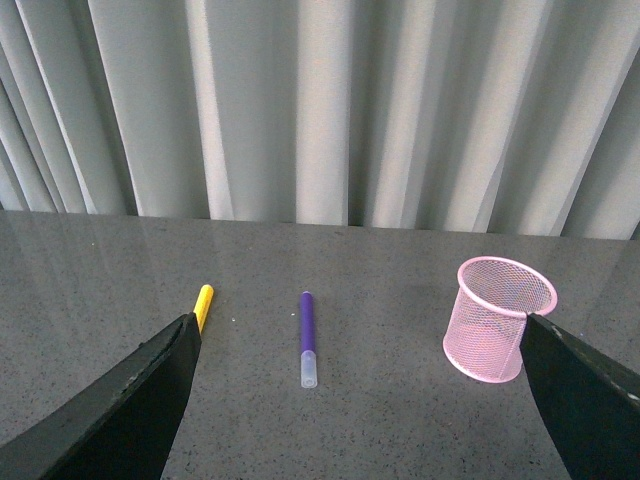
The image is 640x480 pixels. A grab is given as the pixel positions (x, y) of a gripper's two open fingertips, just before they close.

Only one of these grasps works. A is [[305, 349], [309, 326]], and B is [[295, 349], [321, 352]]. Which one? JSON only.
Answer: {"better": "B", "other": "too_narrow"}

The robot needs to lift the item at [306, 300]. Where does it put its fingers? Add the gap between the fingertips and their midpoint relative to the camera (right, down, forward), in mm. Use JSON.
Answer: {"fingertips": [[291, 337], [323, 337]], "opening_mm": 36, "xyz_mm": [-14, 101, 442]}

